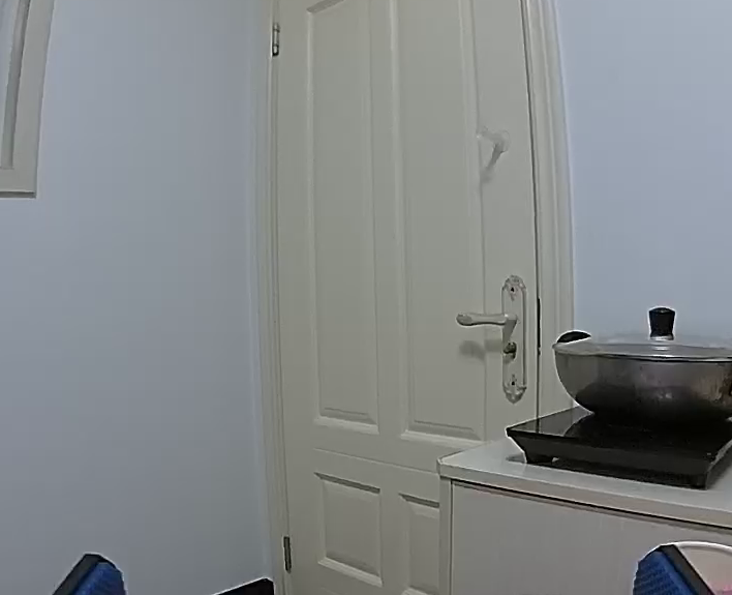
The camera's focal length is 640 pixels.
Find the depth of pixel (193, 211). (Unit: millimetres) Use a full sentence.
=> The distance between the lens and pixel (193, 211) is 1748 millimetres.
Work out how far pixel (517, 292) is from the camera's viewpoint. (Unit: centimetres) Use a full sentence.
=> Pixel (517, 292) is at a depth of 127.7 centimetres.
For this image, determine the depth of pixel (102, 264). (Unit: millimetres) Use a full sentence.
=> From the lens, pixel (102, 264) is about 1558 millimetres away.
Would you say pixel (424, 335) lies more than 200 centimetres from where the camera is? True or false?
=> false
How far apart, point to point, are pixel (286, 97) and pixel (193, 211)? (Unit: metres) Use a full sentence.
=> As the crow flies, pixel (286, 97) to pixel (193, 211) is 0.423 metres.
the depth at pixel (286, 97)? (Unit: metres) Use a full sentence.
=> In this image, the depth of pixel (286, 97) is roughly 1.795 metres.
